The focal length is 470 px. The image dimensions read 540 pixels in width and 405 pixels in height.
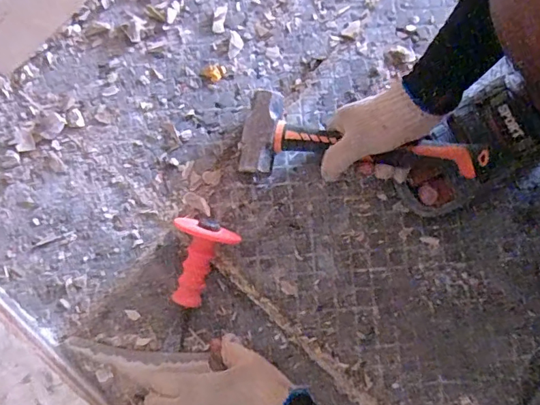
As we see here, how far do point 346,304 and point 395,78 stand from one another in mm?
300

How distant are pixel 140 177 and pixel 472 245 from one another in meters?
0.422

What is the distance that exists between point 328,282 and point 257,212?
12.3 cm

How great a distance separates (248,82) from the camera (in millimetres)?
617

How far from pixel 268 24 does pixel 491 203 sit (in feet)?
1.214

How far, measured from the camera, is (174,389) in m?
0.485

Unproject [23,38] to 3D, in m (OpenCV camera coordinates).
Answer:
(-0.317, -0.211, 0.604)

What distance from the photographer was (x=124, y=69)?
61.8 cm

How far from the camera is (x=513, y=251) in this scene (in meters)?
0.574

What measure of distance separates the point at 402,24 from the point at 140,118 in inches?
14.56

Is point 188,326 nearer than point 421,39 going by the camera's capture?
Yes

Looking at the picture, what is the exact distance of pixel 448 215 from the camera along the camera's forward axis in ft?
1.900

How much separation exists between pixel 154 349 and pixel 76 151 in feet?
0.876

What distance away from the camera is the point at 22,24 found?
1.930ft

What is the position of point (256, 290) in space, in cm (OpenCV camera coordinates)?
(-1.7, 10.7, 57.1)

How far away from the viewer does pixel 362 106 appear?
533mm

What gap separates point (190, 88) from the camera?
2.014 ft

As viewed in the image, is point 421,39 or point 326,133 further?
point 421,39

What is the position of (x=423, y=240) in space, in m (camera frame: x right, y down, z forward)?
(0.189, 0.047, 0.578)

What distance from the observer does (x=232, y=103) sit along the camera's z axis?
2.012 feet
